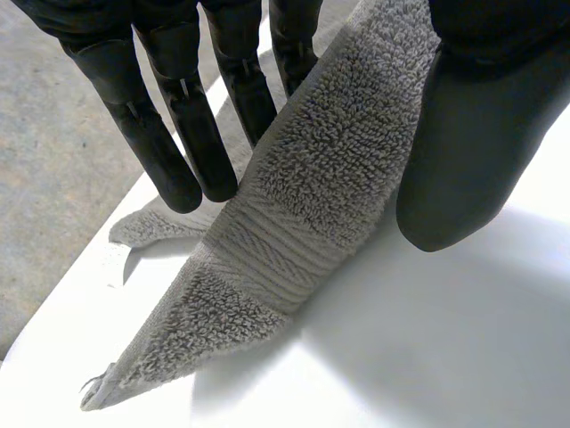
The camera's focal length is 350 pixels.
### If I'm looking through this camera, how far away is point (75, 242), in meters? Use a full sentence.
Point (75, 242) sits 0.591 meters from the camera.

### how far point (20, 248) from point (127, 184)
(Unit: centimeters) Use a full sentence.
Measured in 3D, the distance from point (20, 248) to point (127, 184) is 19.1 centimeters.

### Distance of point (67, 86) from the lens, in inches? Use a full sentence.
Point (67, 86) sits 21.5 inches from the camera.

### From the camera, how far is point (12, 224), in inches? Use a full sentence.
Seen from the camera, point (12, 224) lies at a depth of 21.3 inches.

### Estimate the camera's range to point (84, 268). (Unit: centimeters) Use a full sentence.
Along the camera's viewing axis, point (84, 268) is 53.3 centimeters out.

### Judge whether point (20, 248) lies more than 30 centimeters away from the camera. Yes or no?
Yes

